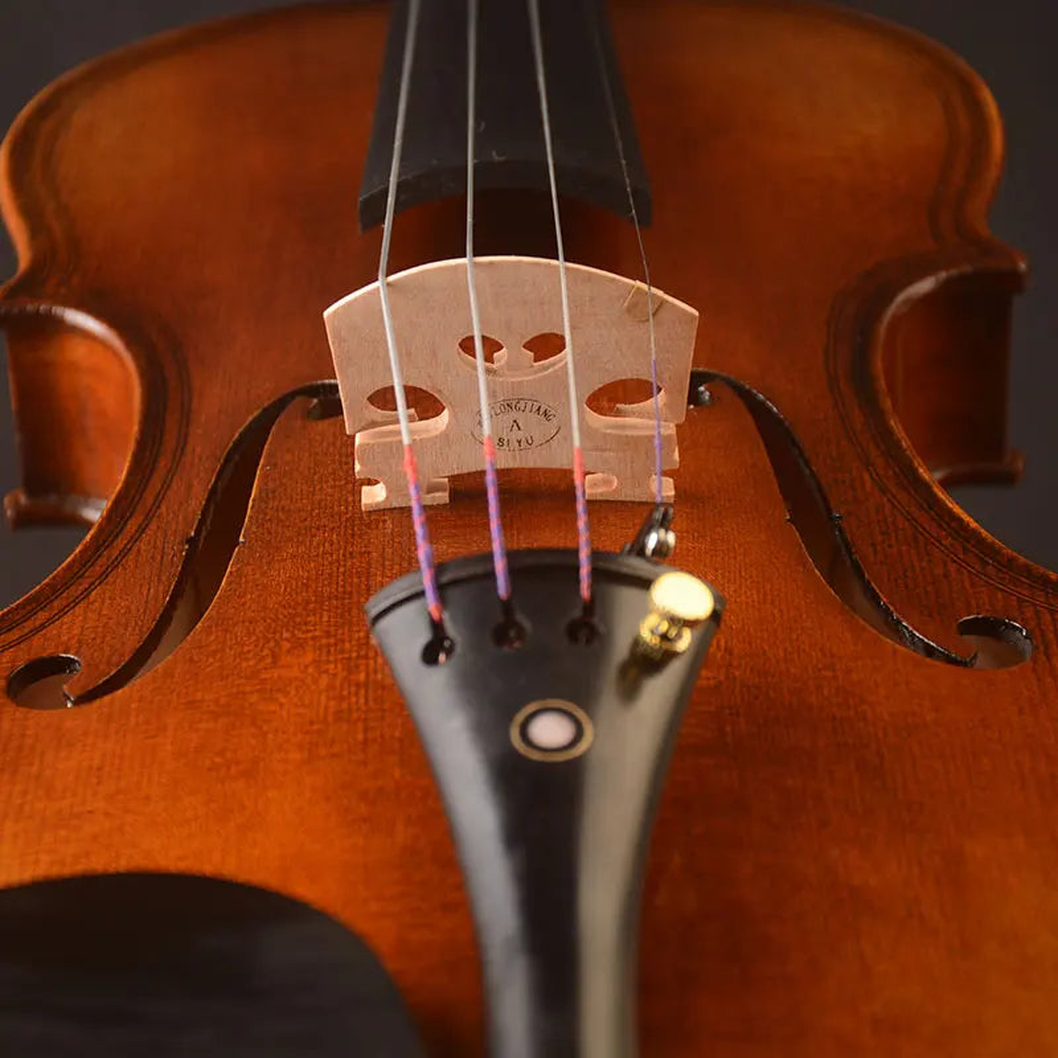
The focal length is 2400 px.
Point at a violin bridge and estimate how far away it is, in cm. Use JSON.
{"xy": [512, 376], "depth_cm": 32.5}
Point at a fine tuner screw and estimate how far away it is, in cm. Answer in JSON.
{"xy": [672, 615], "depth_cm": 26.5}
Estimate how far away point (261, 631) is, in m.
0.309
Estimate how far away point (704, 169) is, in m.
0.427
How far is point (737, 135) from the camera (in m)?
0.435
